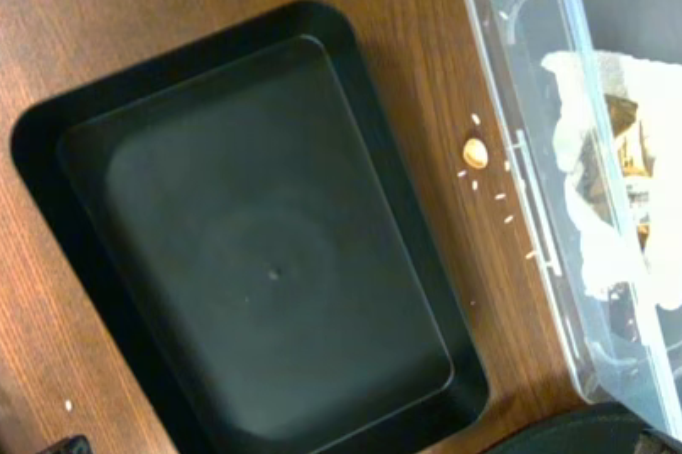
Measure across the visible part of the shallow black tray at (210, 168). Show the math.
Real size ≈ 19.9 cm
Opposite edges: (110, 332), (418, 208)
Apparent size = √((418 - 110)² + (332 - 208)²) = 332 px
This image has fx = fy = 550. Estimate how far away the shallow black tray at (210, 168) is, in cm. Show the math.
Distance from the camera = focal length × real size / apparent size = 550 × 19.9 / 332 = 33.0 cm
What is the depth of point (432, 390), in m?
0.386
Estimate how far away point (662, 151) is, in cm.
36.2
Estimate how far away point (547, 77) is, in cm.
32.7
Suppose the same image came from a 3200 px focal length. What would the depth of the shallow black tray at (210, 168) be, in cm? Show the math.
Distance from the camera = focal length × real size / apparent size = 3200 × 19.9 / 332 = 191.8 cm
